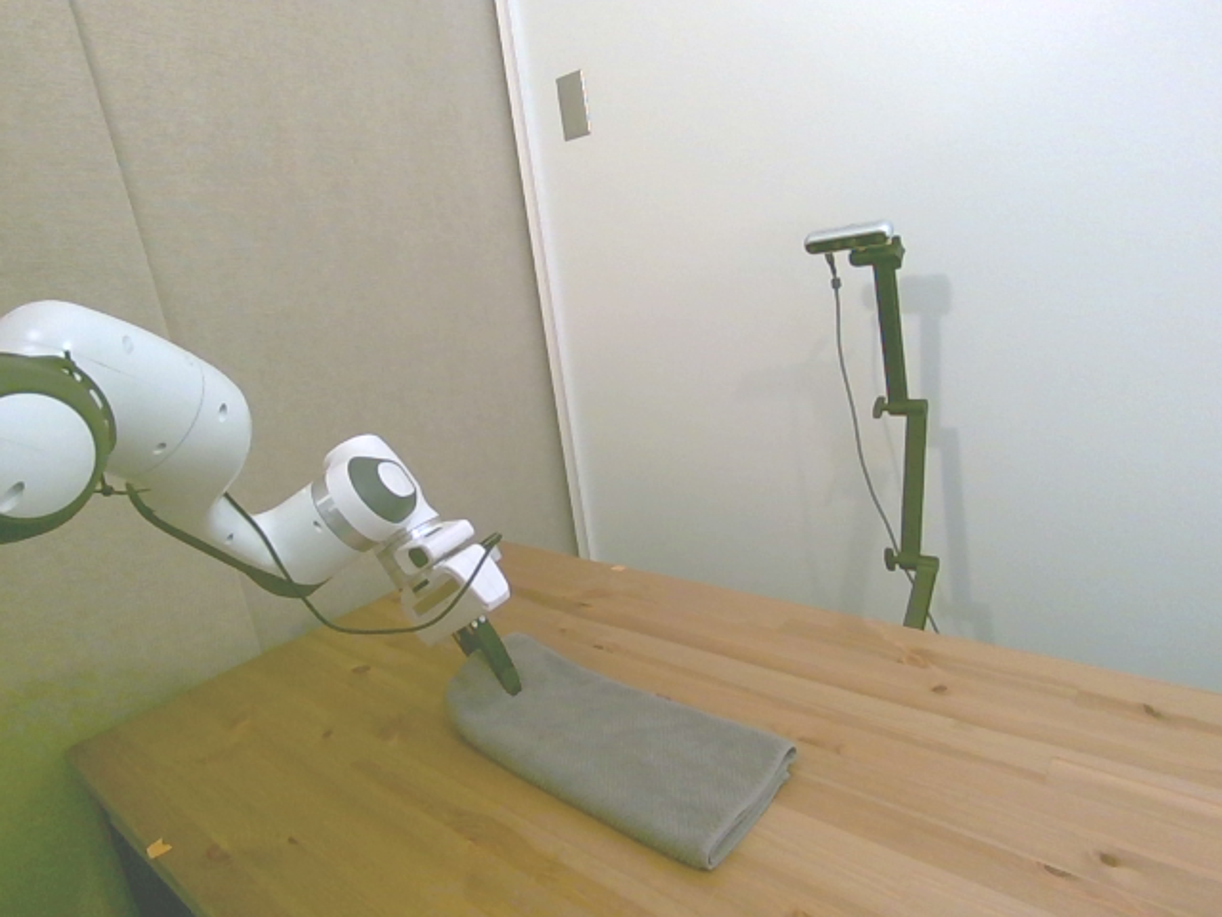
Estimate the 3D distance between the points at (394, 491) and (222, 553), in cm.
16.9
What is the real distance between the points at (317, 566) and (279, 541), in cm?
4.5
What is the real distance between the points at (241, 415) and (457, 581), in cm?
31.4
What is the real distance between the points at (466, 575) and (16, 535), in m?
0.439
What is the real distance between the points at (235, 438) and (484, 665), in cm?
41.6
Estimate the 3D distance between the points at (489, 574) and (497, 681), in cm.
15.2
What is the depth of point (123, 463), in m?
0.549
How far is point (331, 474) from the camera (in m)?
0.784
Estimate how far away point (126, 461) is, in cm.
54.9
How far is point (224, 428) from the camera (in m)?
0.590
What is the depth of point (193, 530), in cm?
66.8
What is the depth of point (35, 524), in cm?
42.2
